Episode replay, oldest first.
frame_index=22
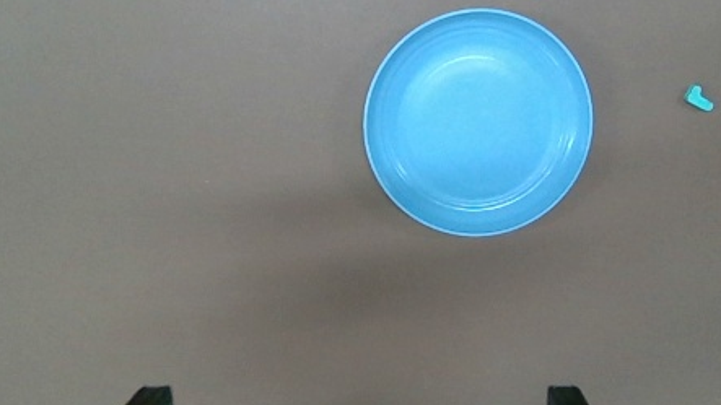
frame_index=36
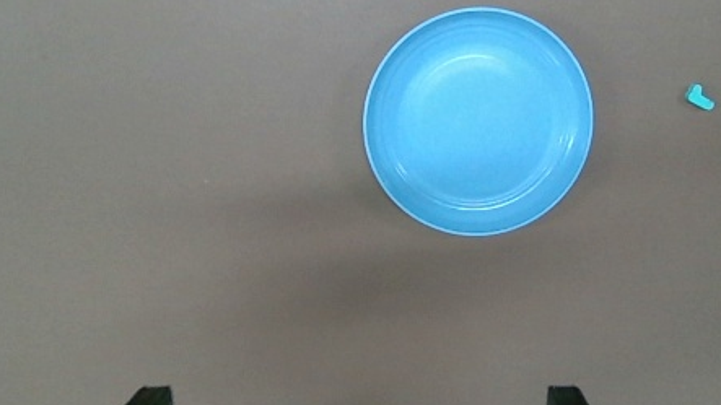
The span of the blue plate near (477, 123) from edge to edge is 7.8 inches.
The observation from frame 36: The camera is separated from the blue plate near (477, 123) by 21.9 inches.
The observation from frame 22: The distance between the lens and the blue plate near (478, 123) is 22.0 inches.
